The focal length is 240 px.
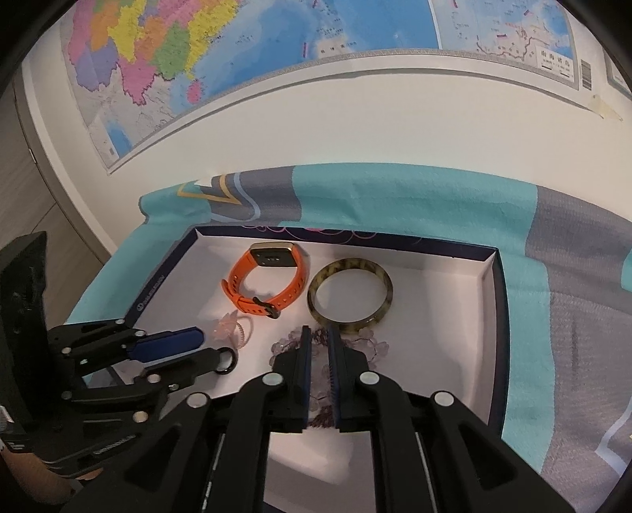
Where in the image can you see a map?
(277, 59)

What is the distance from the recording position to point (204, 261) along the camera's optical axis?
0.250 metres

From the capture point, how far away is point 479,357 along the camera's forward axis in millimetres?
119

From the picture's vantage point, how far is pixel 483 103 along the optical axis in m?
0.126

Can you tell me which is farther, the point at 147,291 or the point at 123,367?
the point at 147,291

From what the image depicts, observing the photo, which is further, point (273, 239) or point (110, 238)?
point (110, 238)

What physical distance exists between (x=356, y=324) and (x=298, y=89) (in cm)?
21.9

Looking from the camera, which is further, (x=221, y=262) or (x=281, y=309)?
(x=221, y=262)

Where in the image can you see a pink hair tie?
(233, 330)

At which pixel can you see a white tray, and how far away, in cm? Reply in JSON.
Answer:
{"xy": [499, 316], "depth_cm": 11.2}

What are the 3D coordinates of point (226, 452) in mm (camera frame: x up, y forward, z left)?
(-45, 45, 23)

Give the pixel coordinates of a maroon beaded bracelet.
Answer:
(321, 410)

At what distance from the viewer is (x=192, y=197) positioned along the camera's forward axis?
1.133 ft

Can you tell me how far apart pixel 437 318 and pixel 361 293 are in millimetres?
58

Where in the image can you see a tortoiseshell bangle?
[350,263]

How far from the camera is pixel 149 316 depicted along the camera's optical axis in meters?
0.203

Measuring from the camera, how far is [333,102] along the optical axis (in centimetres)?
18.7

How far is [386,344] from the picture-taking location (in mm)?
139

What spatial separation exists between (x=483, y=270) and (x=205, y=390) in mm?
223

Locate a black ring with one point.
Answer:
(226, 370)

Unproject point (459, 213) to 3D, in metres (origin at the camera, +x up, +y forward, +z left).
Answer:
(0.055, 0.193, -0.133)

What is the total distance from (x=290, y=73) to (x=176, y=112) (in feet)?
0.638

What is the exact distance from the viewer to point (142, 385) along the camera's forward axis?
3.72 inches
